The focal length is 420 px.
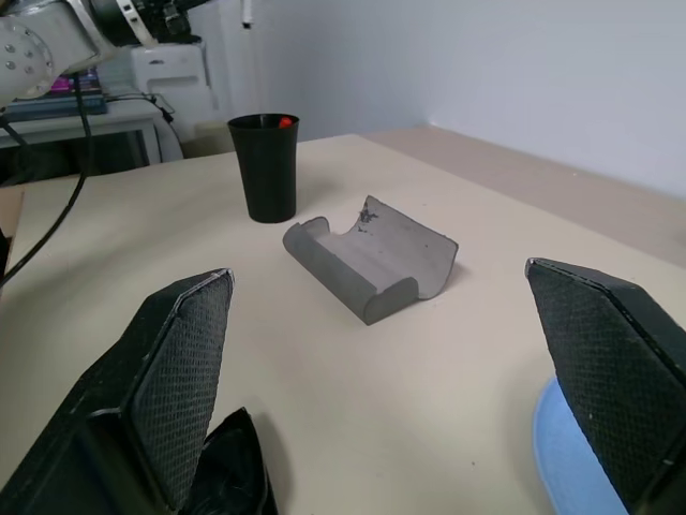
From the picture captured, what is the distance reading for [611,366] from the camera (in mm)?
70

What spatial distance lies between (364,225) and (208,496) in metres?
0.317

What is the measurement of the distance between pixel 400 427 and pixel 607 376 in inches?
7.90

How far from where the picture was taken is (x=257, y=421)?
258 millimetres

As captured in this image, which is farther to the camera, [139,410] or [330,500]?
[330,500]

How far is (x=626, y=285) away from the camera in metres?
0.073

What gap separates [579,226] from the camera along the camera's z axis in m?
0.491

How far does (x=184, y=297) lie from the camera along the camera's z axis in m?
0.075

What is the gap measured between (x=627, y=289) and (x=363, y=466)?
0.649ft

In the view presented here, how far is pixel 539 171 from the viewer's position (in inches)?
26.41

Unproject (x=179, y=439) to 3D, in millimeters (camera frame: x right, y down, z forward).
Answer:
(-26, 30, 68)

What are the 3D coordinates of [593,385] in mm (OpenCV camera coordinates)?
(45, 23, 75)

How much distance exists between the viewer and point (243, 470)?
0.678ft

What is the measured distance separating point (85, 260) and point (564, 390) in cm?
45.6

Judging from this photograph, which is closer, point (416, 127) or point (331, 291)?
point (331, 291)

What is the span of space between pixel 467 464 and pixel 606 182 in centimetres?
55.6

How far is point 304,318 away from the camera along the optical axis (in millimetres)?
347

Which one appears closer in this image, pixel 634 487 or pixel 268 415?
pixel 634 487

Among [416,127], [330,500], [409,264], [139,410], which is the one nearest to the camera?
[139,410]

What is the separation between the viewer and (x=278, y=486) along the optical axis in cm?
22.3

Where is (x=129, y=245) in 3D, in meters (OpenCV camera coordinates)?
(-0.229, -0.010, 0.452)

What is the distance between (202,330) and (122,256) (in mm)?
404

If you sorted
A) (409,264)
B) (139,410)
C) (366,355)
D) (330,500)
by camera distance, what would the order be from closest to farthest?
(139,410), (330,500), (366,355), (409,264)
